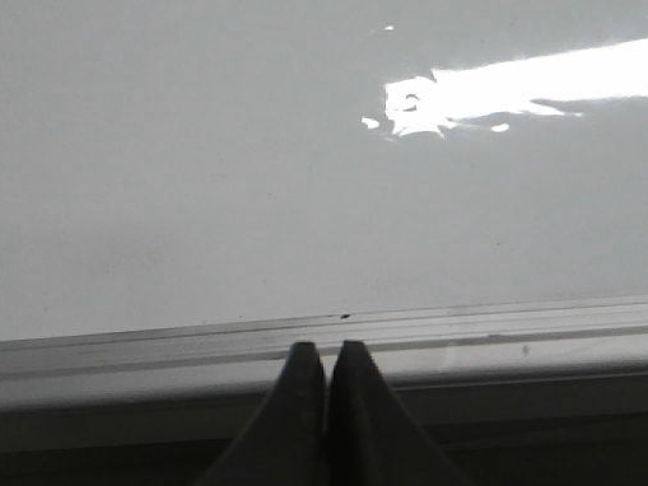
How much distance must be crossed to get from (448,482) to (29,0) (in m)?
0.205

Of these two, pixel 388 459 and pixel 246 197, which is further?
pixel 246 197

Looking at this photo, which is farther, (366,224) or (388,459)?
(366,224)

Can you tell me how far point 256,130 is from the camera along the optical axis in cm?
19.6

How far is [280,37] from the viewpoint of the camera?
202 millimetres

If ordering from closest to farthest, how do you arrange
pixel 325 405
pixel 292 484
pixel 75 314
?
pixel 292 484, pixel 325 405, pixel 75 314

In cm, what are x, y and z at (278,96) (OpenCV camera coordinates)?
(-1.5, -4.7, 19.8)

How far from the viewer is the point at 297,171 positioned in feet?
0.640

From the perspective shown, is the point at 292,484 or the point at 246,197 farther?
the point at 246,197

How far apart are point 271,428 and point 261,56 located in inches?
5.73

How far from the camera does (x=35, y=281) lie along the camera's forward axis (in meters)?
0.191

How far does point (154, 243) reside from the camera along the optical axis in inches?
7.56

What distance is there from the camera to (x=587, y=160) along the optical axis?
0.192 m

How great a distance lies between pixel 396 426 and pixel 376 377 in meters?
0.015

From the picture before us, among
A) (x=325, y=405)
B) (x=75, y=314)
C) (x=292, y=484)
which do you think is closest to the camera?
(x=292, y=484)

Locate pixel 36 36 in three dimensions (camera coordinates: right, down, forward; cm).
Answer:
(-9.4, -6.8, 20.5)

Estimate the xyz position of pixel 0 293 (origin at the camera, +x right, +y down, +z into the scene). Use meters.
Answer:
(-0.097, 0.015, 0.191)

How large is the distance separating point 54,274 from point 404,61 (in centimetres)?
12.7

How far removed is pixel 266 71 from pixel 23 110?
0.080m

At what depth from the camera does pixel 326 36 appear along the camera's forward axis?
202 mm

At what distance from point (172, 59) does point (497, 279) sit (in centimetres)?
12.3

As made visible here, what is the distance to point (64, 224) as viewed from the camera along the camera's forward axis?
0.194 m

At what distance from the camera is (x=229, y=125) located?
19.7 cm
